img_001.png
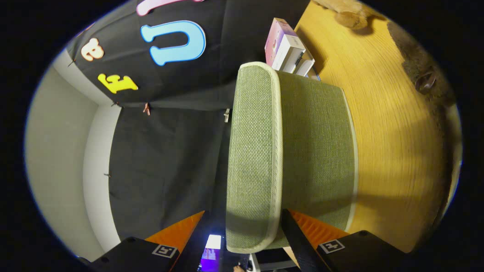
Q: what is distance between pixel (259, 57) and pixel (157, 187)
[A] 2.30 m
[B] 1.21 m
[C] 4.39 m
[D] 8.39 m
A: B
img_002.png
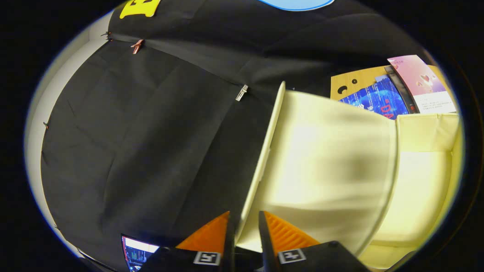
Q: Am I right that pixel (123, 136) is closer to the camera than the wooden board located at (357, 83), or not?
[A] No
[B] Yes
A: A
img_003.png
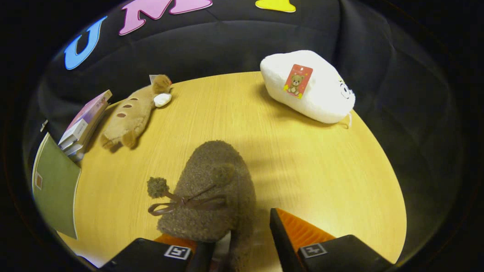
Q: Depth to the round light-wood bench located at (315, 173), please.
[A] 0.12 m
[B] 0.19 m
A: B
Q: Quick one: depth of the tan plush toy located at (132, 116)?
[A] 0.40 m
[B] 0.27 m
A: B
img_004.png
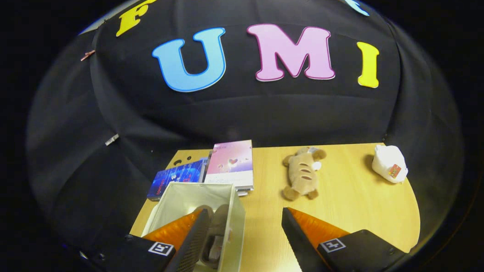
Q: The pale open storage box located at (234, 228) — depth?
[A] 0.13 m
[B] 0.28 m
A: B
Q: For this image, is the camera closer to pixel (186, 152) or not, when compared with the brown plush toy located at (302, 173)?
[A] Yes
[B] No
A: B
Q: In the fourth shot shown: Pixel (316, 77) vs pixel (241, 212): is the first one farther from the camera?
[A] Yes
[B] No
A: A
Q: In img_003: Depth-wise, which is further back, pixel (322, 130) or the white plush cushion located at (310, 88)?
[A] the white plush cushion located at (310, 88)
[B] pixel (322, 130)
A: B
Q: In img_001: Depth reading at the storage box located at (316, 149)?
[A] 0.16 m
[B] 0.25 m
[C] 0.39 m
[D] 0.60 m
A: A
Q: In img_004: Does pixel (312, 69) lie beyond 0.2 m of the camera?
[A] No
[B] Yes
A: B
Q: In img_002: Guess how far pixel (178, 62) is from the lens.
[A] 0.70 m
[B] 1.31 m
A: A
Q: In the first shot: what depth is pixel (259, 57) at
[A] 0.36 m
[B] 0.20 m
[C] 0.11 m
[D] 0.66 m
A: D
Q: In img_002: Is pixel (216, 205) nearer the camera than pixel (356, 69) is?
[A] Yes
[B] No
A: B
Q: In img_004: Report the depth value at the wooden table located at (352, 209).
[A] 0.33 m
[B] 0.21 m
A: A
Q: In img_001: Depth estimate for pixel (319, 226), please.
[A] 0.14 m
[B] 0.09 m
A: B
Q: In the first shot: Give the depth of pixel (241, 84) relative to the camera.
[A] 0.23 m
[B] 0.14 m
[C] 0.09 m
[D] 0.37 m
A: B
